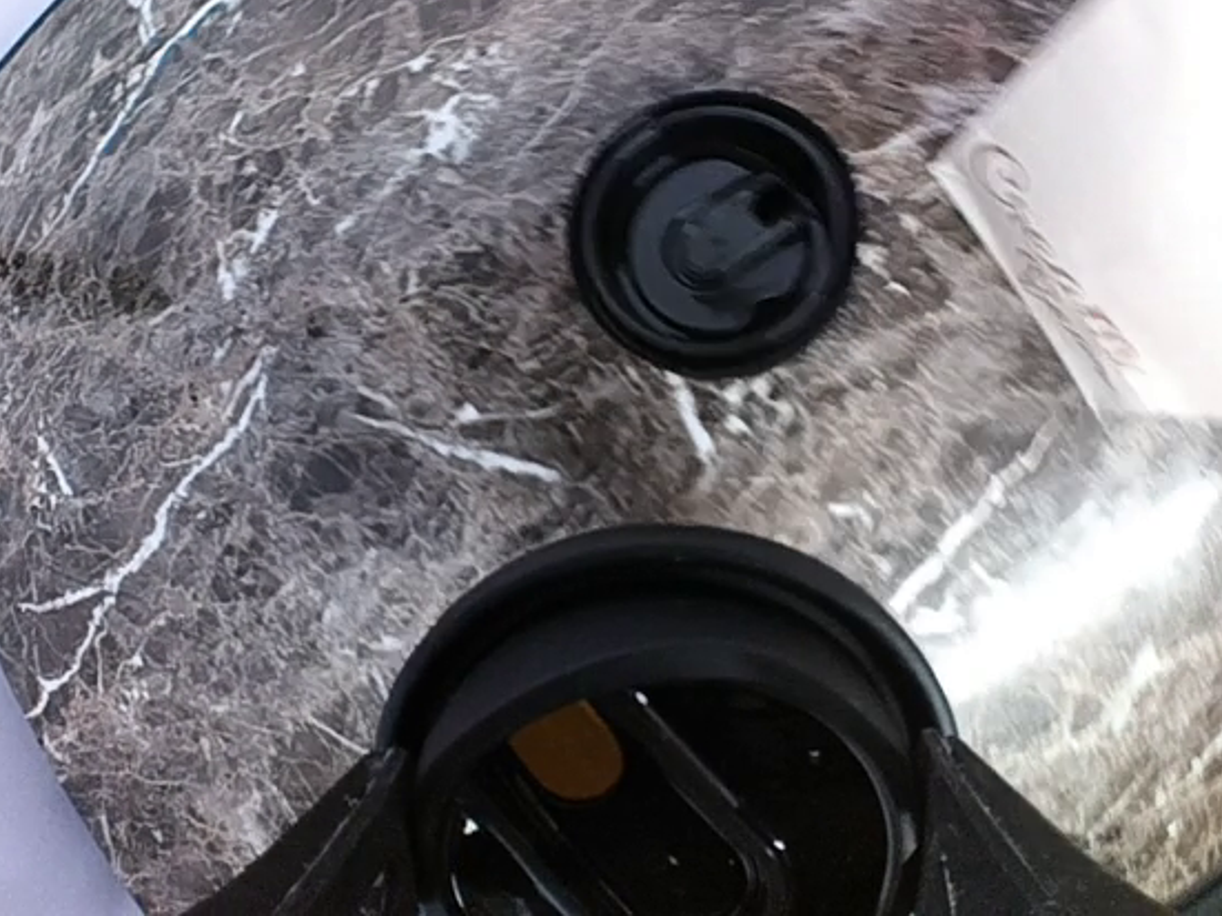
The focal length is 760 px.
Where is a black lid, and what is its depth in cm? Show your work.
Location: (715, 222)
Edges: (571, 233), (854, 233)
Size in the image = 854 − 571 = 283 px
True size ≈ 8.6 cm
Distance = focal length × true size / size in the image = 760 × 8.6 / 283 = 23.1 cm
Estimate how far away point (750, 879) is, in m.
0.086
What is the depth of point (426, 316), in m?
0.282
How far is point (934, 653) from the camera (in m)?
0.258
